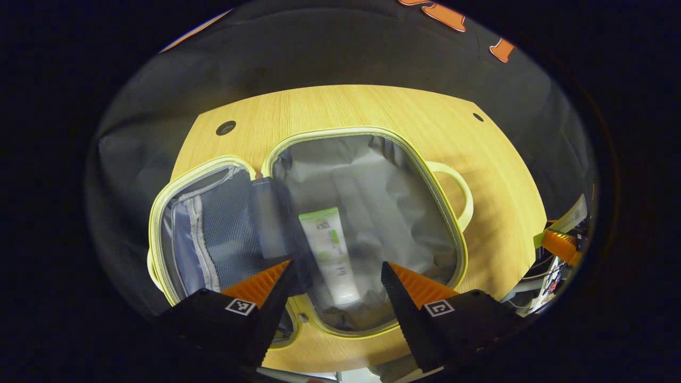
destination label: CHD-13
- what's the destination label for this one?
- CHD-13
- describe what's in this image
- A gripper with orange-tipped fingers hovers over an open yellow-trimmed case on a wooden table, with a white and green tube lying inside the case.
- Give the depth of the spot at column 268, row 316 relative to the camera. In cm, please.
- about 6.5 centimeters
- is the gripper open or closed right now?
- The gripper is open.
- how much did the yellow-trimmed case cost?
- Can't tell from the photo.
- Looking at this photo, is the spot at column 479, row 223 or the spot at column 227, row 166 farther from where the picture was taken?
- the spot at column 479, row 223
